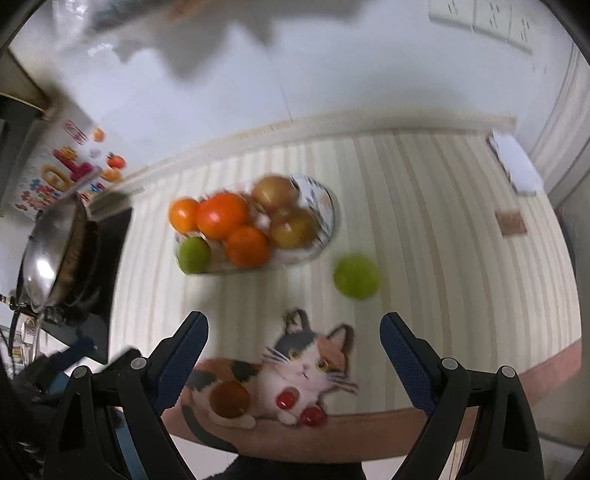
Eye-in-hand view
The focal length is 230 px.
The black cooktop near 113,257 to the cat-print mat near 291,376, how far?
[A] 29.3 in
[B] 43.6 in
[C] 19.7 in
C
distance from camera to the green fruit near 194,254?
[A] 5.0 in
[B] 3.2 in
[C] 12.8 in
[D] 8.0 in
C
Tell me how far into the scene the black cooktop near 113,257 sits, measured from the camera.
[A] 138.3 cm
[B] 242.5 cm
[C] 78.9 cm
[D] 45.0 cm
D
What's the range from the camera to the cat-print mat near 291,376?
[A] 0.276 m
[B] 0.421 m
A
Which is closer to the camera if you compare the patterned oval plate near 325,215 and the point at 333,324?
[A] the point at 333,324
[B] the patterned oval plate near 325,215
A
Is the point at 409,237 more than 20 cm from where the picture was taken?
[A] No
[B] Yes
B
